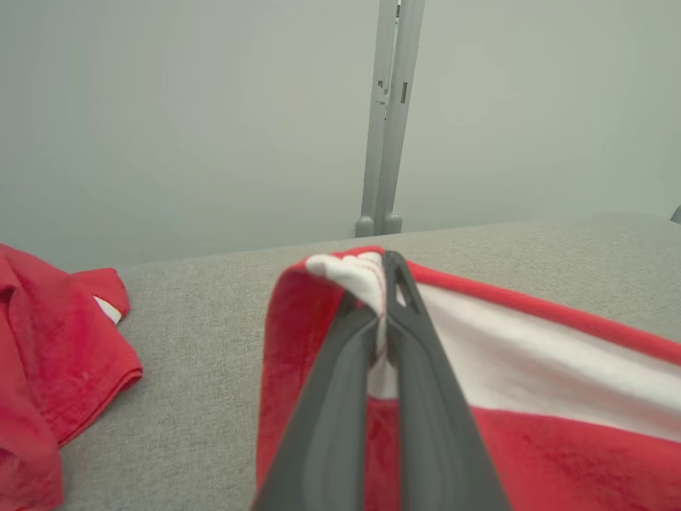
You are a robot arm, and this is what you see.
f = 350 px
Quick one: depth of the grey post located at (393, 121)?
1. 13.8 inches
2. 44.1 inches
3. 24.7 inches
3.
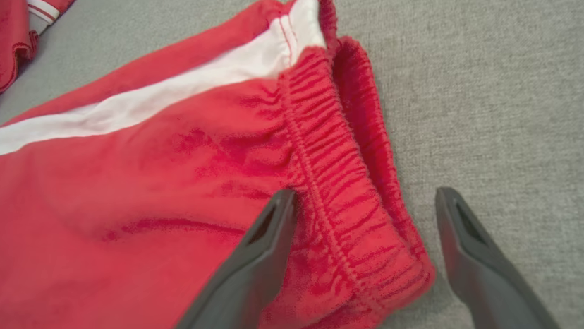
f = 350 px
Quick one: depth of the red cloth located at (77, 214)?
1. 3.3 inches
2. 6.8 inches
2.
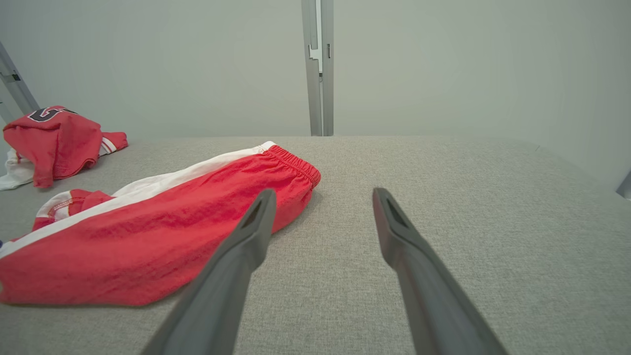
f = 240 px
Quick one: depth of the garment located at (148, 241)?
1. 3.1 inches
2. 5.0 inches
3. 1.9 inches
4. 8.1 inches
4.
